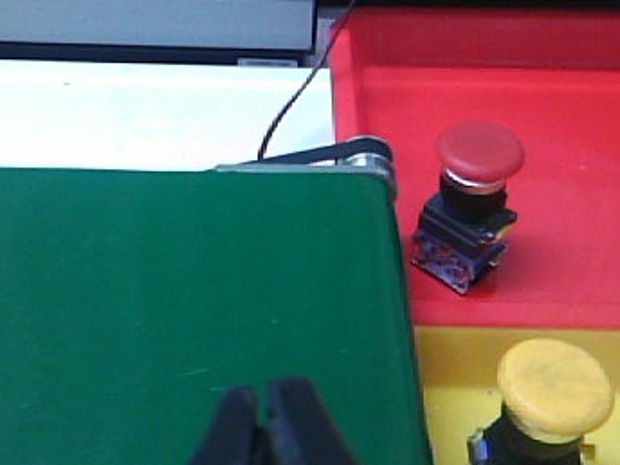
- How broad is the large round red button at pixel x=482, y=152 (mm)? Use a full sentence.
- For the large round red button at pixel x=482, y=152, the width is 36 millimeters.
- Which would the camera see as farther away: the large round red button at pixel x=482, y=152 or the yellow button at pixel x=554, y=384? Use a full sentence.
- In terms of distance to the camera, between the large round red button at pixel x=482, y=152 and the yellow button at pixel x=554, y=384 the larger belongs to the large round red button.
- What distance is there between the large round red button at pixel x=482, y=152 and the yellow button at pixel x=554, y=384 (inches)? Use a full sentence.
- The distance of the large round red button at pixel x=482, y=152 from the yellow button at pixel x=554, y=384 is about 4.7 inches.
